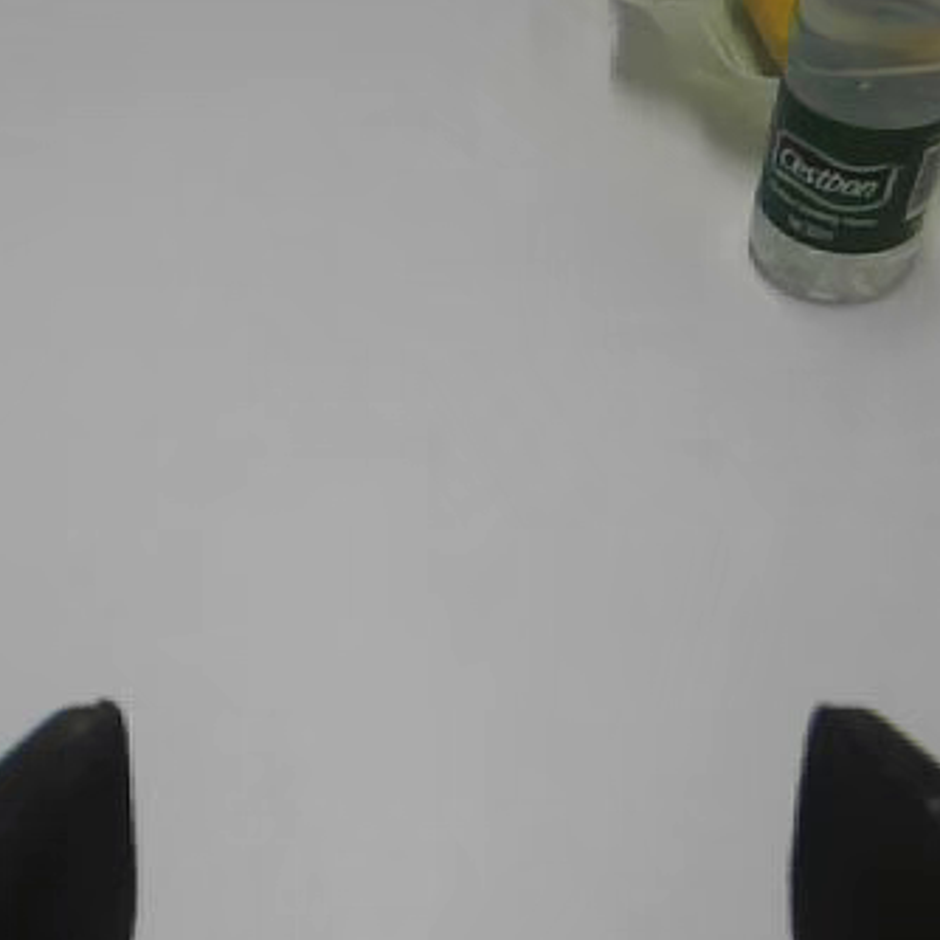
Input: Which sideways direction, left or right, would not bring the gripper nearer to the bottle located at [873, 83] as the camera sees it?
Output: Left.
Input: Which side, right or left, should the arm veer to avoid clipping the bottle located at [873, 83]?
Output: Left.
